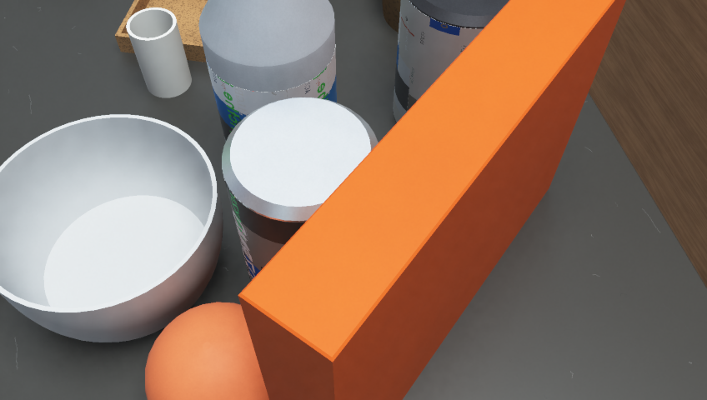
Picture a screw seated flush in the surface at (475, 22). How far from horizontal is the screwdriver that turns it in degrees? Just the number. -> 44
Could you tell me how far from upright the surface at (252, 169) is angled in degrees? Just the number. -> 90
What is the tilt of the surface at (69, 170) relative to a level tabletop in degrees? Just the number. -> 81
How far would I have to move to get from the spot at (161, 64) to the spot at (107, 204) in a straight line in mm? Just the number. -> 100
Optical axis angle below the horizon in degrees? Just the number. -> 55
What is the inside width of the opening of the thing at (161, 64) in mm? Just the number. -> 27
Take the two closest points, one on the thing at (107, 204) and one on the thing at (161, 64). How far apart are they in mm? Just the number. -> 75
